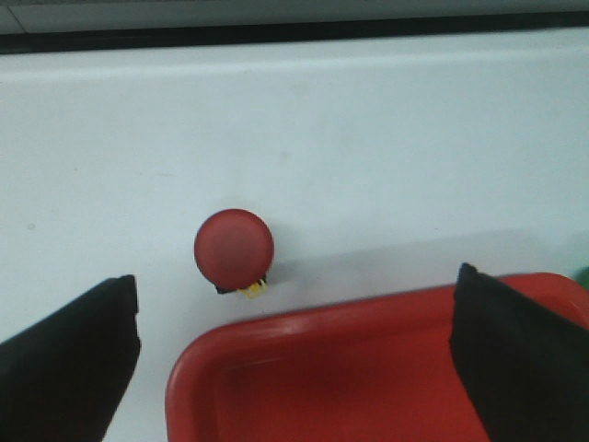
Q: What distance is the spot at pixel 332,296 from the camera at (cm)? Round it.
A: It's about 30 centimetres away.
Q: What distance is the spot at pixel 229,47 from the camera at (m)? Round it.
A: Roughly 0.34 metres from the viewpoint.
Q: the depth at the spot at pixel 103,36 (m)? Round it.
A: I'd estimate 0.32 metres.
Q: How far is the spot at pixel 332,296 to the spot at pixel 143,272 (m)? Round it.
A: Estimated: 0.12 metres.
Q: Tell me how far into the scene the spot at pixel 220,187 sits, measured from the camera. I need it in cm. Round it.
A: Roughly 31 centimetres from the viewpoint.
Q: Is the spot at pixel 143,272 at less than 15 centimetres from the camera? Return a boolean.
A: false
